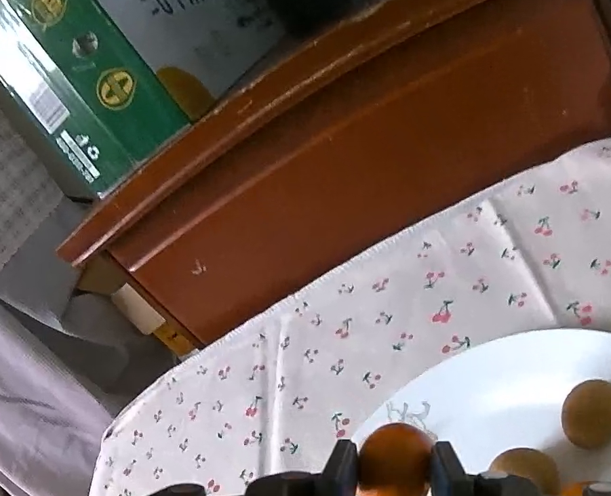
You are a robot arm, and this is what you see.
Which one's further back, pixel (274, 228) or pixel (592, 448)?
pixel (274, 228)
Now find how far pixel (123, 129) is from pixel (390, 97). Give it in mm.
188 millimeters
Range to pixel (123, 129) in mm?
344 millimeters
